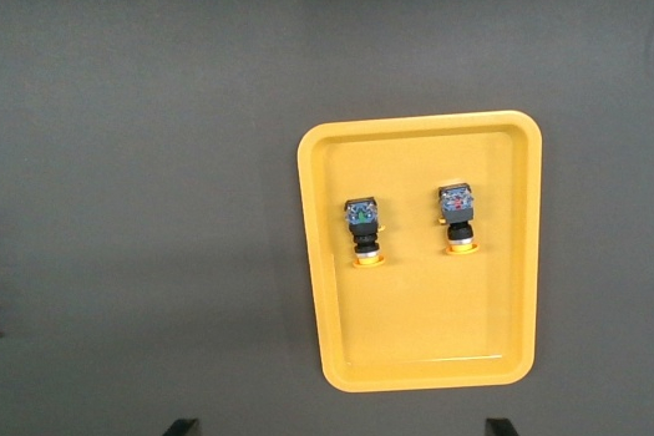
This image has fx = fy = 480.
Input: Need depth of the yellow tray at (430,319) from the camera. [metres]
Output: 0.617 m
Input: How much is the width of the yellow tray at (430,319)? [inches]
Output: 10.4 in
